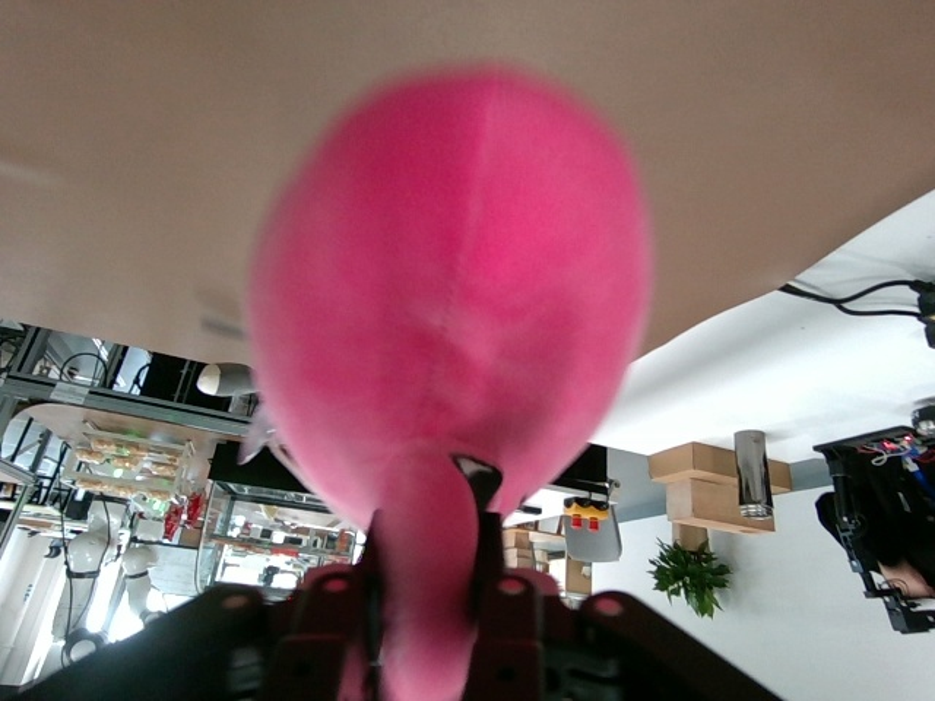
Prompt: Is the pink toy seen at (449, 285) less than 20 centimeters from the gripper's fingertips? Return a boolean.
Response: True

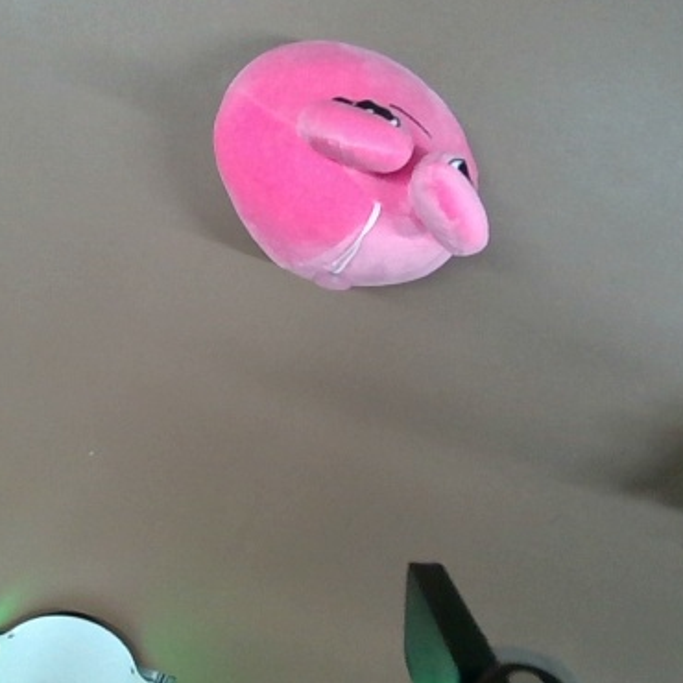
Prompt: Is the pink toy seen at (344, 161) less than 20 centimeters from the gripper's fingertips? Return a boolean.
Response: False

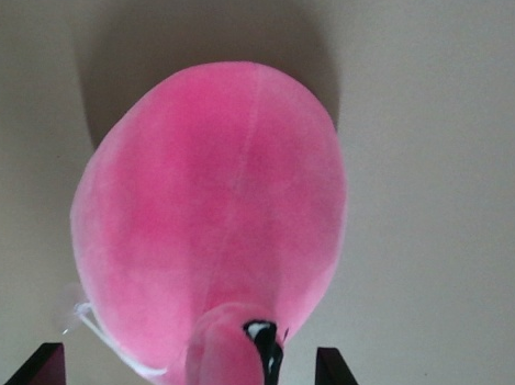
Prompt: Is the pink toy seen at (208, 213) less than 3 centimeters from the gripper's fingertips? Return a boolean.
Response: False

